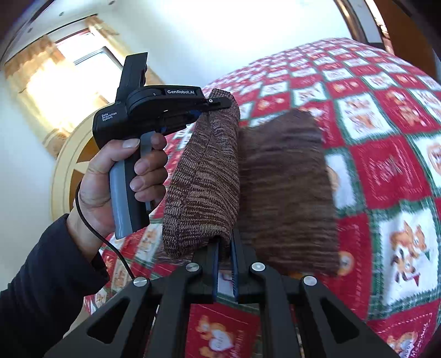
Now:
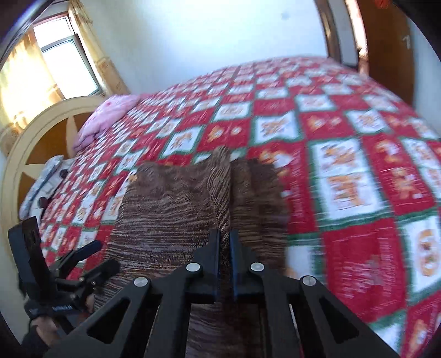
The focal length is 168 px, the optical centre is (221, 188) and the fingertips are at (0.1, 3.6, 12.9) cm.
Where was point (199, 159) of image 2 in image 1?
[254, 121]
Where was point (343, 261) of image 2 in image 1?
[367, 161]
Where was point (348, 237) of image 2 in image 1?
[368, 148]
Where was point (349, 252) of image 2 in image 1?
[371, 156]
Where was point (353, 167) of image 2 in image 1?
[368, 110]
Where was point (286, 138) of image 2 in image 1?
[318, 99]
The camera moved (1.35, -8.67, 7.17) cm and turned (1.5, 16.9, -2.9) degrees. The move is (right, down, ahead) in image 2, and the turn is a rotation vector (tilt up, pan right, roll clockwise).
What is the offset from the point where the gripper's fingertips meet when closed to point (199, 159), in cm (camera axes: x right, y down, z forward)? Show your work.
Same point in image 1: (254, 121)
Lens distortion: too large to triangulate
Depth by eye: about 28.8 cm
Right of the camera = (x - centre x) * depth / focal length = (199 - 221) * 28.8 / 168 = -3.8 cm
Down from the camera = (y - centre y) * depth / focal length = (159 - 188) * 28.8 / 168 = -5.0 cm
Offset = (right, down, depth) - fingertips = (-3.8, -5.0, 28.8) - (0.1, 3.6, 12.9) = (-3.9, -8.6, 15.9) cm
Would the fingertips close on that exact spot? no
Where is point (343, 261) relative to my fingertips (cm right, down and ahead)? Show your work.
Same point in image 1: (367, 161)
Lens distortion: too large to triangulate
Depth by eye: about 11.3 cm
Right of the camera: about 11.1 cm
Down from the camera: about 6.7 cm
Offset = (right, down, depth) - fingertips = (11.1, 6.7, 11.3) - (0.1, 3.6, 12.9) = (11.0, 3.1, -1.6) cm
Would the fingertips close on that exact spot? no
